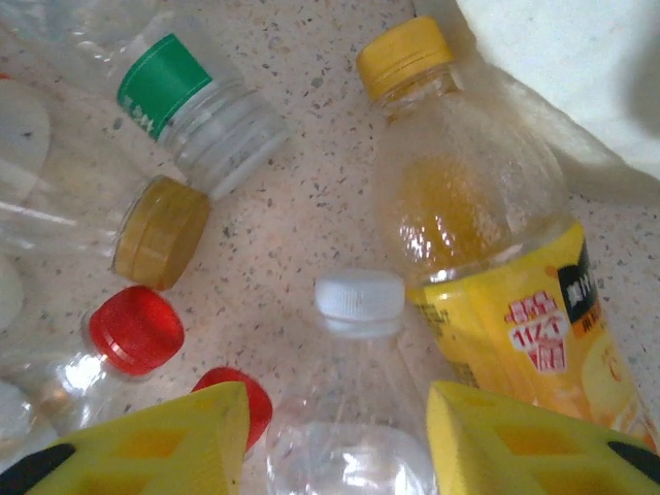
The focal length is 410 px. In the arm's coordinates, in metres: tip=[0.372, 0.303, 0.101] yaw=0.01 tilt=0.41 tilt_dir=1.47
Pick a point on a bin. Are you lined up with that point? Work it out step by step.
Bin: pixel (578, 71)
Spot straight below the gripper: (327, 319)
Gap right in the image ≈ 0.071 m
Gap up in the image ≈ 0.084 m
Image right, in the arm's axes = (cos(yaw), sin(yaw)) = (cos(0.01), sin(0.01)) = (1.000, 0.010)
Image up, in the arm's axes = (-sin(yaw), cos(yaw)) = (-0.010, 1.000)
Move = gap right × image right + gap up × image up = 0.071 × (1.000, 0.010) + 0.084 × (-0.010, 1.000) = (0.070, 0.085) m
Target = tip + move = (0.372, 0.303) + (0.070, 0.085) = (0.442, 0.388) m
Distance to move = √(0.070² + 0.085²) = 0.110 m
Lined up (within 0.02 m)? 0.110 ≥ 0.02, so no
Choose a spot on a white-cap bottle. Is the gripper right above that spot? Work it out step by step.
White-cap bottle: pixel (359, 302)
Spot straight below the gripper: (327, 319)
Gap right in the image ≈ 0.009 m
Gap up in the image ≈ 0.016 m
Image right, in the arm's axes = (cos(yaw), sin(yaw)) = (cos(0.01), sin(0.01)) = (1.000, 0.010)
Image up, in the arm's axes = (-sin(yaw), cos(yaw)) = (-0.010, 1.000)
Move = gap right × image right + gap up × image up = 0.009 × (1.000, 0.010) + 0.016 × (-0.010, 1.000) = (0.009, 0.016) m
Target = tip + move = (0.372, 0.303) + (0.009, 0.016) = (0.381, 0.319) m
Distance to move = √(0.009² + 0.016²) = 0.018 m
Lined up (within 0.02 m)? 0.018 < 0.02, so yes
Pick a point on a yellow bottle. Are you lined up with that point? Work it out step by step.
Yellow bottle: pixel (485, 257)
Spot straight below the gripper: (327, 319)
Gap right in the image ≈ 0.046 m
Gap up in the image ≈ 0.032 m
Image right, in the arm's axes = (cos(yaw), sin(yaw)) = (cos(0.01), sin(0.01)) = (1.000, 0.010)
Image up, in the arm's axes = (-sin(yaw), cos(yaw)) = (-0.010, 1.000)
Move = gap right × image right + gap up × image up = 0.046 × (1.000, 0.010) + 0.032 × (-0.010, 1.000) = (0.046, 0.032) m
Target = tip + move = (0.372, 0.303) + (0.046, 0.032) = (0.418, 0.335) m
Distance to move = √(0.046² + 0.032²) = 0.056 m
Lined up (within 0.02 m)? 0.056 ≥ 0.02, so no
